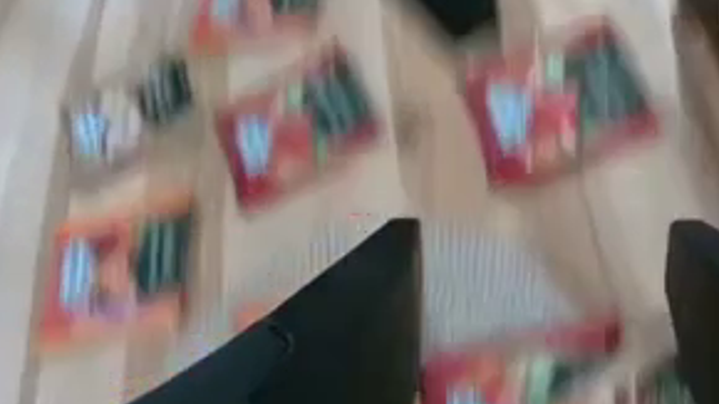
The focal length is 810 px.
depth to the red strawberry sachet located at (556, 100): 35.3 centimeters
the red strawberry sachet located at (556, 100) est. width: 7.3 centimeters
